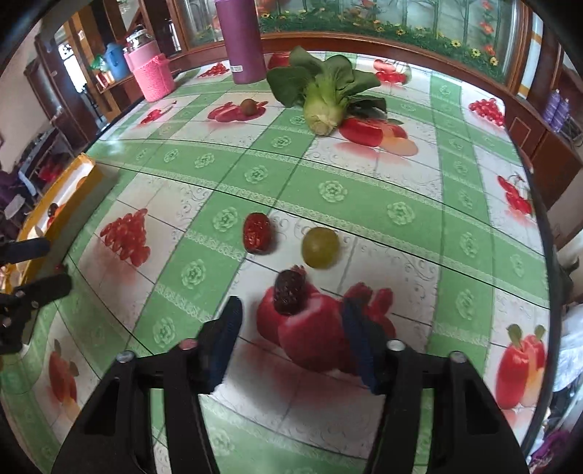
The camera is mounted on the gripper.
If the picture were gradually cropped from its right side, which of the pink knitted-sleeve jar or the green grape @ (320, 244) would survive longer? The pink knitted-sleeve jar.
Which sideways nudge to the pink knitted-sleeve jar is the risky one with the green grape @ (320, 244) nearby, right or left from the camera's view? Right.
